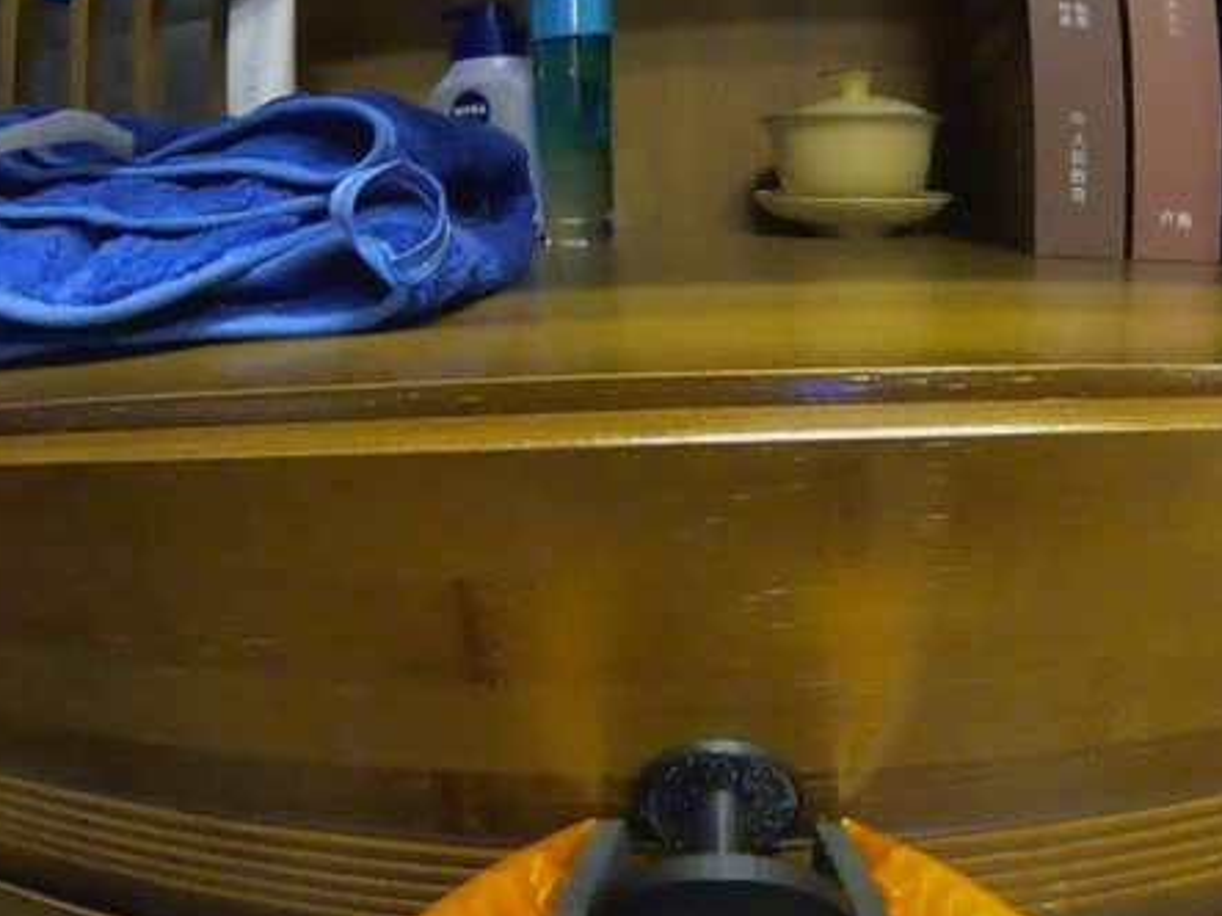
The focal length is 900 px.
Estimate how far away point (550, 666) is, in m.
0.135
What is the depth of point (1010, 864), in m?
0.147
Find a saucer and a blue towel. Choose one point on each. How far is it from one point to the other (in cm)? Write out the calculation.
Saucer: pixel (834, 211), depth: about 35.9 cm
Blue towel: pixel (75, 260), depth: about 16.9 cm
Offset in the image plane: about 21.1 cm
Depth offset = 35.9 - 16.9 = 19.0 cm
Distance = sqrt(offset in the image plane^2 + depth offset^2) = sqrt(21.1^2 + 19.0^2) = 28.4 cm
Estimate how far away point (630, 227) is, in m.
0.457
